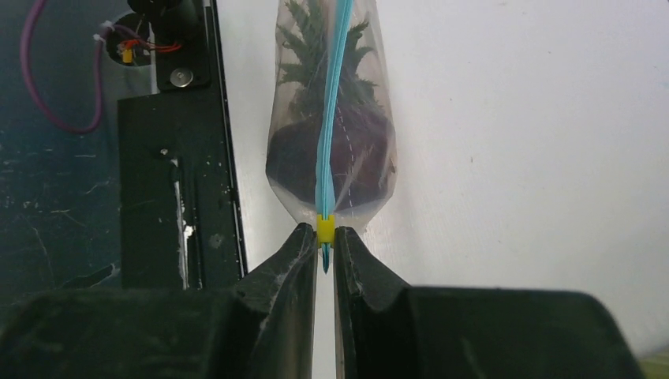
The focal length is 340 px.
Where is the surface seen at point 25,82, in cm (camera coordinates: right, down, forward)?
(-41.1, -14.1, 45.2)

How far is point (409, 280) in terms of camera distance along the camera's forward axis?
0.402 m

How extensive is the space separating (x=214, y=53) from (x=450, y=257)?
41.6 centimetres

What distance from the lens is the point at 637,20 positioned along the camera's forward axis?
519 mm

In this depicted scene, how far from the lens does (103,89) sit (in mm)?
454

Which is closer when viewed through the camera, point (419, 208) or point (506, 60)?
point (419, 208)

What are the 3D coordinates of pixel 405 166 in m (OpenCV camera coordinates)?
(0.095, -0.027, 0.442)

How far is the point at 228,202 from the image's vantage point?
1.373 feet

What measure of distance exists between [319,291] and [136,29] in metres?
0.442

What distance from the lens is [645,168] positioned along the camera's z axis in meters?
0.453

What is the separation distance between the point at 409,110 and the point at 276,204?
221mm

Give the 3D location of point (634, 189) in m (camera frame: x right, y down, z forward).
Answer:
(0.400, 0.003, 0.444)

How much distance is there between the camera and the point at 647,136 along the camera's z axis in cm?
46.6

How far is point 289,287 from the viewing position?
7.9 centimetres

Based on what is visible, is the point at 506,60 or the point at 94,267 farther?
the point at 506,60

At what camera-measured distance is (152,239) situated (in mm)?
401

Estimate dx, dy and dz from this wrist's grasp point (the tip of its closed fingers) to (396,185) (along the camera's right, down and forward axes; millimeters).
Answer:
(85, -21, 285)

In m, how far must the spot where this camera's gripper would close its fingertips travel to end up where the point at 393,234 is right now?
0.281

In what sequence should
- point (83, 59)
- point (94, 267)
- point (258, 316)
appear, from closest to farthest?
1. point (258, 316)
2. point (94, 267)
3. point (83, 59)

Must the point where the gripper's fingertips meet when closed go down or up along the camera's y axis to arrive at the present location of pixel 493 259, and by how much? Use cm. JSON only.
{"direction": "down", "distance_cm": 6.9}

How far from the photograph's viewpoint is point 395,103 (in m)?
0.467

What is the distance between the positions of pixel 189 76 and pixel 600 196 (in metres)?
0.567

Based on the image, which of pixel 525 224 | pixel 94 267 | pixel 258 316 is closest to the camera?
pixel 258 316

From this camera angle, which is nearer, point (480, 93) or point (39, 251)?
point (39, 251)

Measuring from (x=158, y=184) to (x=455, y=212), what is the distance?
1.221ft

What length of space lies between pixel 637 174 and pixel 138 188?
649 millimetres

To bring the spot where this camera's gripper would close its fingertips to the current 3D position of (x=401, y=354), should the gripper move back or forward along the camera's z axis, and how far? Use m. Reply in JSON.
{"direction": "back", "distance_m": 0.111}
